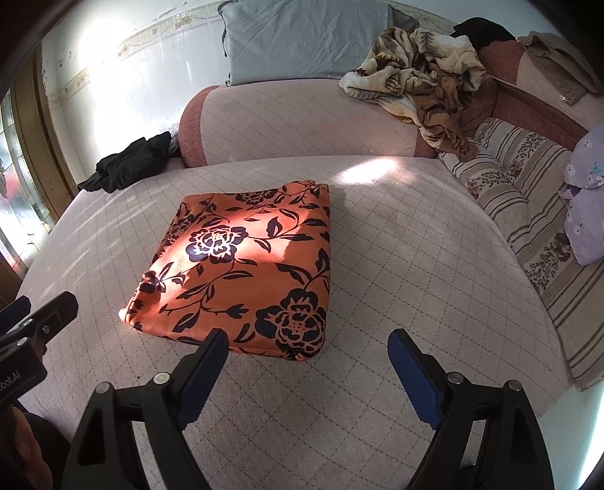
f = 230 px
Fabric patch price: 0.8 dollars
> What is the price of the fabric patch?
0.8 dollars
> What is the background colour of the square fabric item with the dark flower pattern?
Its background is orange.
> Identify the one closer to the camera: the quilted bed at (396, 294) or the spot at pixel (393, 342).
the spot at pixel (393, 342)
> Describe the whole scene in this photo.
A bright orange fabric item with dark flowers lies on a large, pale quilted surface in a sunlit room. Crumpled clothes, a grey cushion-like item and striped upholstery are around the back and right side. Dark gripper jaws reach in from the bottom of the view.
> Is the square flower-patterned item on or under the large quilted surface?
On
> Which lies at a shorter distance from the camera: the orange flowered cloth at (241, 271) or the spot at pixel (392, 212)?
the orange flowered cloth at (241, 271)
